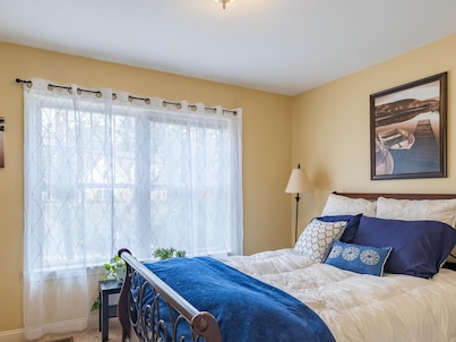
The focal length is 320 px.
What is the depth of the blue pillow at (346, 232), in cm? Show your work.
Edge pixels: (315, 217), (362, 215)
Actual size ≈ 39.2 cm
Size in pixels = √((362 − 315)² + (217 − 215)²) = 47 px
Depth = focal length × actual size ÷ size in pixels = 320 × 39.2 ÷ 47 = 266.9 cm
